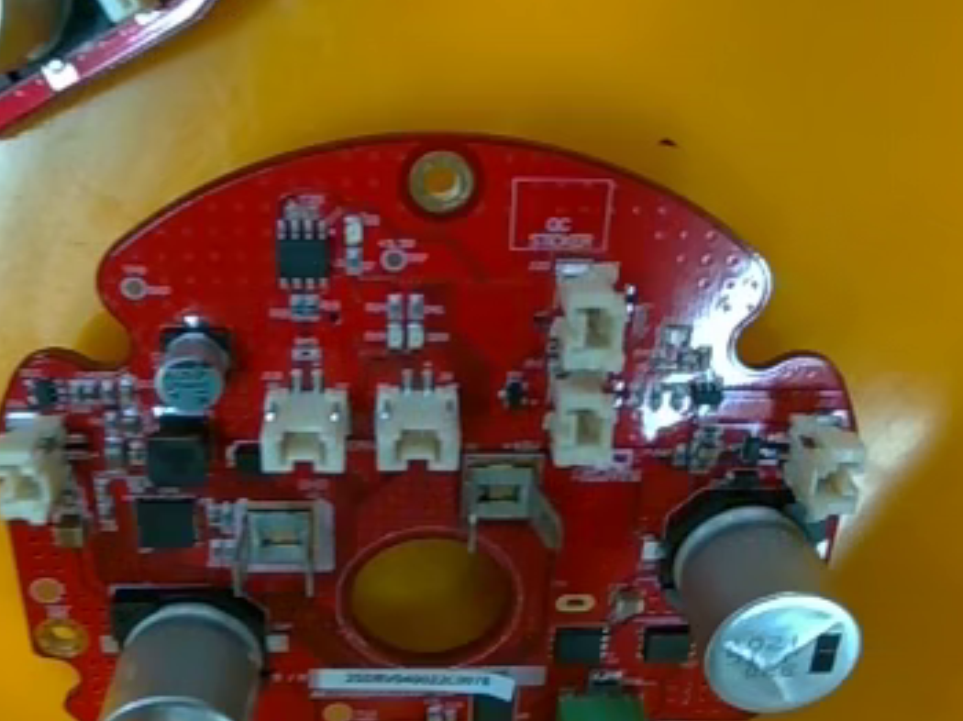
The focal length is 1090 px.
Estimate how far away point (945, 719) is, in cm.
14.1
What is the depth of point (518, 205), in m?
0.103
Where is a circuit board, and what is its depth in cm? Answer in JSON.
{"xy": [287, 386], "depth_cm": 11.1}
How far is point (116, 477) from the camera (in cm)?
11.5
